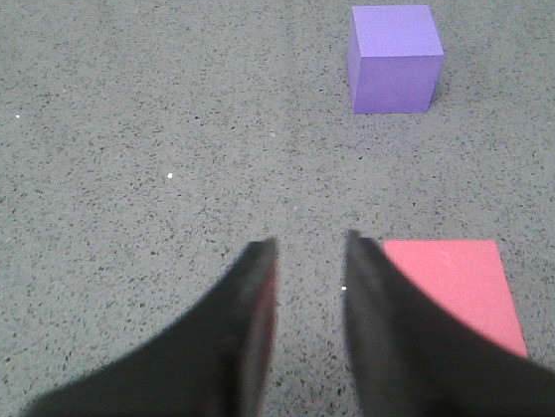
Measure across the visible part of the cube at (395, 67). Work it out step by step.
Real span ≈ 8.4 cm
Edge pixels: (395, 5), (395, 111)
Span in the image = 111 − 5 = 106 px
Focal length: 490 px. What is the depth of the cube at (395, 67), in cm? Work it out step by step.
Distance from the camera = focal length × real span / span in the image = 490 × 8.4 / 106 = 38.8 cm
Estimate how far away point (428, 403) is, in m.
0.068
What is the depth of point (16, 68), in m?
0.429
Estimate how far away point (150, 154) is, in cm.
37.1
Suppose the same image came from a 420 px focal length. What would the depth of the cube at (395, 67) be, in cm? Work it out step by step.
Distance from the camera = focal length × real span / span in the image = 420 × 8.4 / 106 = 33.3 cm
